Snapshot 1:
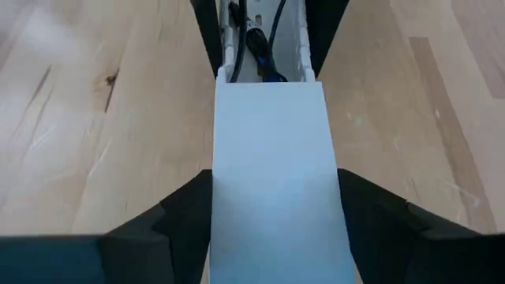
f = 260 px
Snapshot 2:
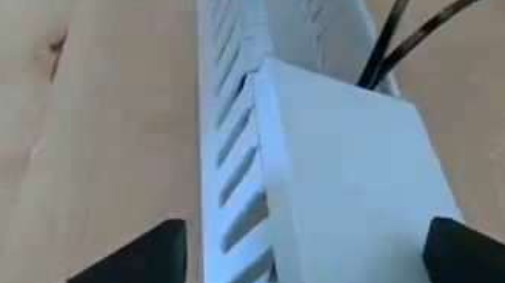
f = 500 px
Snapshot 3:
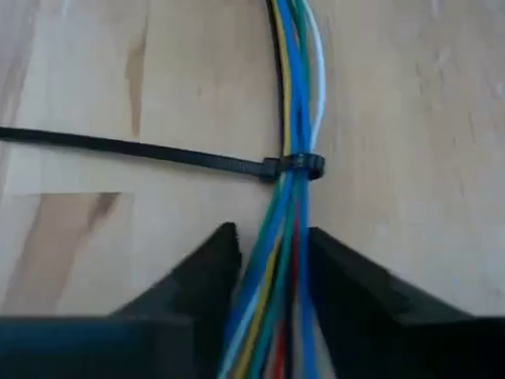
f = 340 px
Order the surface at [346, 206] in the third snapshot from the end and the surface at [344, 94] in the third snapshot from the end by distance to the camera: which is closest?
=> The surface at [346, 206] in the third snapshot from the end
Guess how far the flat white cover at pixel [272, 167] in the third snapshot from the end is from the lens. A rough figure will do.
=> About 10 cm
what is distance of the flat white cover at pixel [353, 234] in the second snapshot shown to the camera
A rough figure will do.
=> About 10 cm
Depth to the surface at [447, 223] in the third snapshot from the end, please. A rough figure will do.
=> About 6 cm
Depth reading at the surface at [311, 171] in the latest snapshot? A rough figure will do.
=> About 10 cm
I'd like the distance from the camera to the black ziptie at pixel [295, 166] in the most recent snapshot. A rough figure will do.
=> About 10 cm
